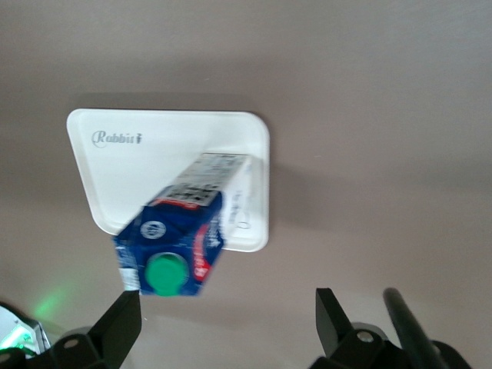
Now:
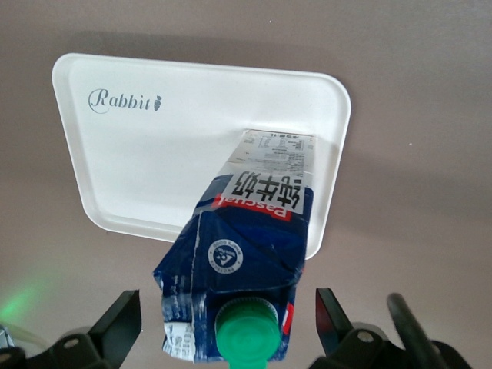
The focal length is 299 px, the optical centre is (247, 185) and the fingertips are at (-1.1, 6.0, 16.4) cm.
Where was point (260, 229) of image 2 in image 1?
[176, 215]
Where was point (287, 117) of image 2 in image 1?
[228, 143]
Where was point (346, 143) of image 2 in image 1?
[271, 158]
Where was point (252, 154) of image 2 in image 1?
[196, 170]
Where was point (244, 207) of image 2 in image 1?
[170, 203]
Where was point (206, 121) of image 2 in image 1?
[172, 149]
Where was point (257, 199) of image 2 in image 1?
[181, 198]
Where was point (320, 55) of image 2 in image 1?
[243, 99]
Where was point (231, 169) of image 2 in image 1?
[176, 181]
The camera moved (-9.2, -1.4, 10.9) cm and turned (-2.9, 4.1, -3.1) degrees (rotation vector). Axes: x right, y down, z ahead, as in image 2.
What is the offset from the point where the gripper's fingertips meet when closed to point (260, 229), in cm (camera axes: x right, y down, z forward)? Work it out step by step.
Same point in image 1: (176, 215)
Lens distortion: small
Corrected for the turn = (176, 215) rotated by (2.9, -4.1, 3.1) degrees = (152, 196)
Parallax in x = 152 - 260 = -108 px
Pixels from centre = 152 - 247 = -95 px
Depth = (focal length · move right - pixels from centre · move ahead) / parallax = (299 · (-9.2) - (-95) · 10.9) / (-108) = (-2750.8 - (-1035.5)) / (-108) = -1715.3 / (-108) = 15.9 cm
Right of the camera = (x - centre x) · depth / focal length = (260 - 247) · 15.9 / 299 = 0.7 cm
Down from the camera = (y - centre y) · depth / focal length = (229 - 185) · 15.9 / 299 = 2.3 cm
Offset = (right, down, depth) - fingertips = (0.7, 2.3, 15.9) - (-1.1, 6.0, 16.4) = (1.8, -3.7, -0.5) cm
Is that point where the fingertips would close? no
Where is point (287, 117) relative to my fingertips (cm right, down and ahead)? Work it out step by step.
Same point in image 1: (228, 143)
Lens distortion: small
Corrected for the turn = (228, 143) rotated by (2.9, -4.1, 3.1) degrees = (209, 126)
Parallax in x = 209 - 287 = -78 px
Pixels from centre = 209 - 247 = -38 px
Depth = (focal length · move right - pixels from centre · move ahead) / parallax = (299 · (-9.2) - (-38) · 10.9) / (-78) = (-2750.8 - (-414.2)) / (-78) = -2336.6 / (-78) = 30.0 cm
Right of the camera = (x - centre x) · depth / focal length = (287 - 247) · 30.0 / 299 = 4.0 cm
Down from the camera = (y - centre y) · depth / focal length = (117 - 185) · 30.0 / 299 = -6.8 cm
Offset = (right, down, depth) - fingertips = (4.0, -6.8, 30.0) - (-1.1, 6.0, 16.4) = (5.1, -12.8, 13.6) cm
Is that point where the fingertips would close? no
